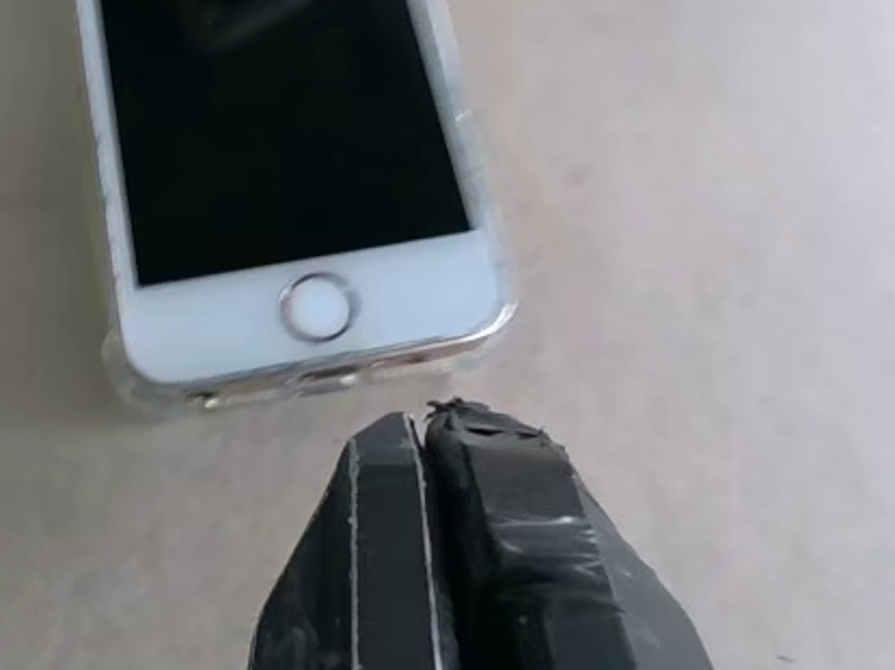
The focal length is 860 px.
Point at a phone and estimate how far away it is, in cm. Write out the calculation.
Pixel: (298, 229)
Edges: (96, 132), (456, 94)
Size in the image = √((456 - 96)² + (132 - 94)²) = 362 px
Actual size ≈ 5.7 cm
Distance = focal length · actual size / size in the image = 860 · 5.7 / 362 = 13.5 cm
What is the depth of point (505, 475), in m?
0.073
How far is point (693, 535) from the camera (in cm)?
13.7
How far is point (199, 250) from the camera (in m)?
0.125
